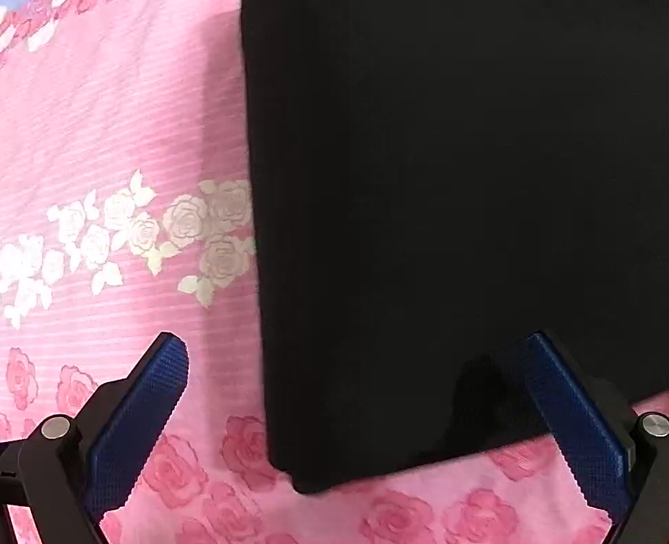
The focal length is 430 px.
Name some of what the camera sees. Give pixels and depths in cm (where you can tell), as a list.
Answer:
- black pants (526, 197)
- pink rose-print bedspread (64, 142): 24.1 cm

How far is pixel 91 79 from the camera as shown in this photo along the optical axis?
0.25 metres

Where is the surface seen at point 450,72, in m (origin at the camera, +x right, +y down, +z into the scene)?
(0.047, -0.080, 0.156)

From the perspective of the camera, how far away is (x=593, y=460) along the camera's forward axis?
0.07 m

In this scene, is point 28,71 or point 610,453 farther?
point 28,71

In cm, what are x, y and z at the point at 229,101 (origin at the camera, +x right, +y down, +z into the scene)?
(-5.8, -9.1, 21.6)

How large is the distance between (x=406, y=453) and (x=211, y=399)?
9.0 cm

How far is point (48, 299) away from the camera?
0.725 ft

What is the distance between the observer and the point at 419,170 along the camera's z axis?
159 millimetres

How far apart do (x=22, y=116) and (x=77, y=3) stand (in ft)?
0.39

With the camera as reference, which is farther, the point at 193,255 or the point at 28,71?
the point at 28,71

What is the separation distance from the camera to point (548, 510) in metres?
0.15

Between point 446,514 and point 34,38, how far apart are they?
46.8 centimetres

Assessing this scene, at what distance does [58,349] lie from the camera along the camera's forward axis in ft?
0.70

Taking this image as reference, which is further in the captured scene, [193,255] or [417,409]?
[193,255]

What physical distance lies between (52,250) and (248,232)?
0.14 meters

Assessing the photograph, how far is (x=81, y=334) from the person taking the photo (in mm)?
211

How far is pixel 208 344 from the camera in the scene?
194 millimetres
